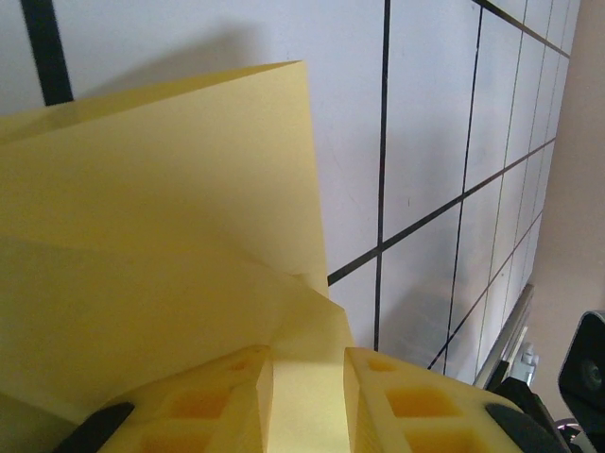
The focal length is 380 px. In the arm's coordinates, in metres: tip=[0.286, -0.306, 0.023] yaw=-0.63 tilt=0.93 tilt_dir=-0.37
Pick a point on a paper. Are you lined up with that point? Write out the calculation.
Paper: at (161, 217)
Going straight down, the gripper lands at: (301, 362)
Gap right in the image ≈ -0.031 m
Gap up in the image ≈ 0.043 m
Image right, in the arm's axes = (cos(yaw), sin(yaw)) = (cos(-0.63), sin(-0.63)) = (0.808, -0.589)
Image up, in the arm's axes = (-sin(yaw), cos(yaw)) = (0.589, 0.808)
Move = gap right × image right + gap up × image up = -0.031 × (0.808, -0.589) + 0.043 × (0.589, 0.808) = (0.000, 0.053) m
New position = tip + move = (0.286, -0.306) + (0.000, 0.053) = (0.286, -0.253) m
Distance to move = √(0.000² + 0.053²) = 0.053 m
Lined up (within 0.02 m)? 0.053 ≥ 0.02, so no
